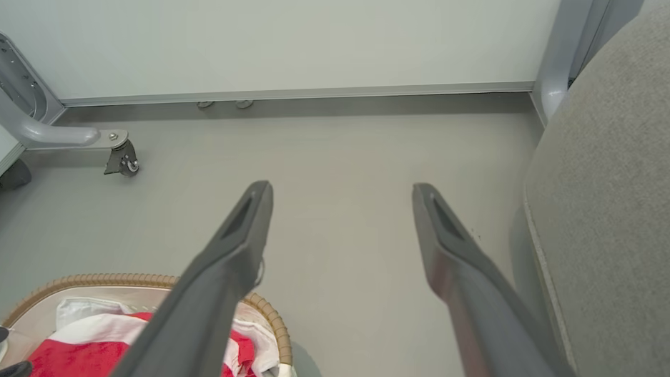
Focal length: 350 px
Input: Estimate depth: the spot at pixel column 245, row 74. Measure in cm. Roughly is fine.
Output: 61
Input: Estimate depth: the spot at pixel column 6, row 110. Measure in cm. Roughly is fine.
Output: 57
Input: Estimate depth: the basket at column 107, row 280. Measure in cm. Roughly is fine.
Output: 35
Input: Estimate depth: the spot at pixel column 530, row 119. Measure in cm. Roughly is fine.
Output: 61
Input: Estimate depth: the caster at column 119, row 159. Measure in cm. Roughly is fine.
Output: 61
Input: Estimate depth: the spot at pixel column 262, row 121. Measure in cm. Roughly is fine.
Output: 71
